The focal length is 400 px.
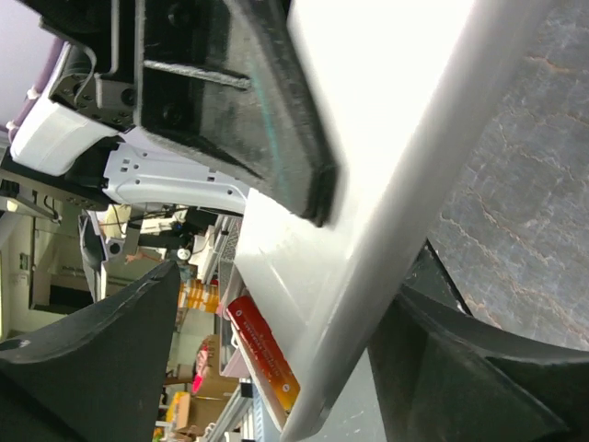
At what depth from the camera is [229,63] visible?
10.7 centimetres

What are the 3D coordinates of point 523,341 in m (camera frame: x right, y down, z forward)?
(0.043, 0.023, 0.077)

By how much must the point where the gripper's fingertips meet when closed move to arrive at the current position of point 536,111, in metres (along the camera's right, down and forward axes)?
(0.205, -0.105, 0.181)

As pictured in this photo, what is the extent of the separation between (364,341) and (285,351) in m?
0.025

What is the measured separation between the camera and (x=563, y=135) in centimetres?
30.3

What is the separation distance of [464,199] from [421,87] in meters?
0.345

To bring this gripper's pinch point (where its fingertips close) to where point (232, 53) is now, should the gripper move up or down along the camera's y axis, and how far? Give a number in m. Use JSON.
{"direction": "up", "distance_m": 0.062}

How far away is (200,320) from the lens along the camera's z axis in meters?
4.579

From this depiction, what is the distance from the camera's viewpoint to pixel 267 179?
0.095m

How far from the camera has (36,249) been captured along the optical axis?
4.541 m

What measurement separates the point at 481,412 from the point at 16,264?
5.469m

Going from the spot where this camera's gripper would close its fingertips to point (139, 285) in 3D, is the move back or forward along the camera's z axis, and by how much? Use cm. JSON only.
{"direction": "back", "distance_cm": 3.8}

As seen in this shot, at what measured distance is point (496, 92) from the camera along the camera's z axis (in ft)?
0.210

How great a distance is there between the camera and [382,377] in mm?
117

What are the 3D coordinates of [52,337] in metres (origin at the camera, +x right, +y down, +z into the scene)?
(-0.047, 0.023, 0.075)

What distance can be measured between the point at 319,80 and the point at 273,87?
0.034 feet

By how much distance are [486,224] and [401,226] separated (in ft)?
1.020

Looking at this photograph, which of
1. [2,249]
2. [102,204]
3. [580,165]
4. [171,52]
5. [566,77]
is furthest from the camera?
[2,249]

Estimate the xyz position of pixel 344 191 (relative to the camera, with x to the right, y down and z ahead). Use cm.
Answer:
(1.0, -0.6, 8.1)

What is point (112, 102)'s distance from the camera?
0.442 feet

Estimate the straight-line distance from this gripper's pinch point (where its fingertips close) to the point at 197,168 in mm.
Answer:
325

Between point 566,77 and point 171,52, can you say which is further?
point 566,77

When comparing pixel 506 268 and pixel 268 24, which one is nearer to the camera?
pixel 268 24

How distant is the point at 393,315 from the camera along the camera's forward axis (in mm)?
105

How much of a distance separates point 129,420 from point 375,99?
92mm

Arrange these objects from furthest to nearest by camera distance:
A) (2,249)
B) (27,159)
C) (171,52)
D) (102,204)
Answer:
(2,249), (102,204), (27,159), (171,52)
